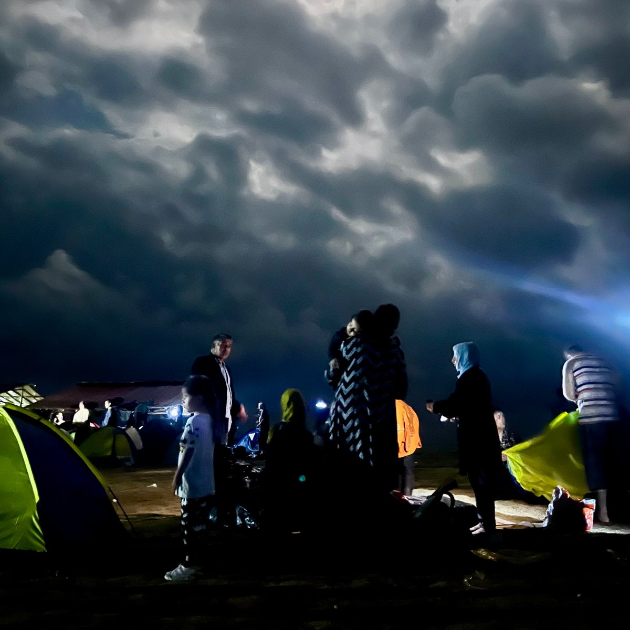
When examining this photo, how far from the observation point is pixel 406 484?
6.30m

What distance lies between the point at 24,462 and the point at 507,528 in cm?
485

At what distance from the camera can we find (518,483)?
702 centimetres

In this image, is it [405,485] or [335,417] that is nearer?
[335,417]

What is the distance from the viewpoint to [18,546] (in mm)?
4055

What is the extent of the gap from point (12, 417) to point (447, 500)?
4015 mm

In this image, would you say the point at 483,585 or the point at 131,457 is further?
the point at 131,457

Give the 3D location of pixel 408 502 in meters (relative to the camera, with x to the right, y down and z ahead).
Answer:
(0.79, 1.58, 4.27)

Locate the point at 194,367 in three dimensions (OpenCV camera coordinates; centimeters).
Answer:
(-130, 57, 544)

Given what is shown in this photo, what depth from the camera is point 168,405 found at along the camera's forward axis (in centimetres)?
2281

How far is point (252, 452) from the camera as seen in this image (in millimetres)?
10727

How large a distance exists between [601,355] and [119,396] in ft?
84.9

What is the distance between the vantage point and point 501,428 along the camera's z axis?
26.5 ft

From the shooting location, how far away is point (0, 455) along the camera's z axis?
4344mm

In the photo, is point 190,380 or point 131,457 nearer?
point 190,380

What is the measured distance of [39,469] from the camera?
4340mm

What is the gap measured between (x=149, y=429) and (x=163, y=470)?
2.39 m

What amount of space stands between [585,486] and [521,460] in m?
0.80

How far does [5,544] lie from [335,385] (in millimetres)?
2958

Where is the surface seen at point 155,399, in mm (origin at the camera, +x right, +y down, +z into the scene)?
(-7762, 4091, 24531)

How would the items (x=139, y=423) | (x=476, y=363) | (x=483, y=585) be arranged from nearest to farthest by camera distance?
1. (x=483, y=585)
2. (x=476, y=363)
3. (x=139, y=423)

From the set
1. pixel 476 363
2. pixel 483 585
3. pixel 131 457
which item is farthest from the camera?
pixel 131 457

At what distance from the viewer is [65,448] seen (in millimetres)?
4621
